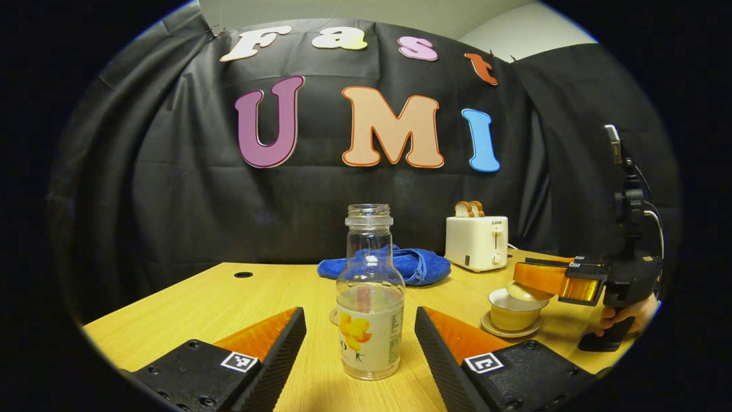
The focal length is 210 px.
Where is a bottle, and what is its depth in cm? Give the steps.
Pixel: (370, 281)
Edges: (337, 292), (404, 292)
Size in the image = 404 - 337 = 67 px
True size ~ 5.3 cm
Depth = focal length * true size / size in the image = 210 * 5.3 / 67 = 16.6 cm
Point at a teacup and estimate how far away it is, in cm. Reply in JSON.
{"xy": [516, 308], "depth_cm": 18.1}
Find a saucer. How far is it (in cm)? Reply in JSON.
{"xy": [489, 326], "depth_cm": 21.1}
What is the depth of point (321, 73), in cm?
58.6
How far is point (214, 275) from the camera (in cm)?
48.2
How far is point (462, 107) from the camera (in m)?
0.672
